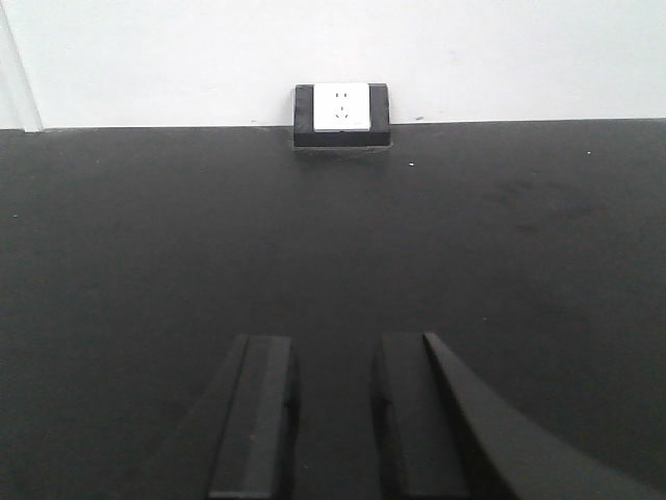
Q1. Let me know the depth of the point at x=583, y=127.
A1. Approx. 82.1 centimetres

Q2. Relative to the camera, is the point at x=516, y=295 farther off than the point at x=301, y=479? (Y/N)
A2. Y

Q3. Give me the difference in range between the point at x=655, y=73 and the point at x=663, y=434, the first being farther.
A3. Approx. 44.4 centimetres

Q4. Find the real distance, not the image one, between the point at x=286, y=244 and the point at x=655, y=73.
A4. Approx. 65.7 centimetres

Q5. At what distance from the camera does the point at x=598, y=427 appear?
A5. Approx. 37.3 centimetres

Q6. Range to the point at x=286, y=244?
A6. Approx. 57.2 centimetres

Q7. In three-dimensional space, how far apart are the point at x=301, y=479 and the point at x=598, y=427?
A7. Approx. 21.5 centimetres

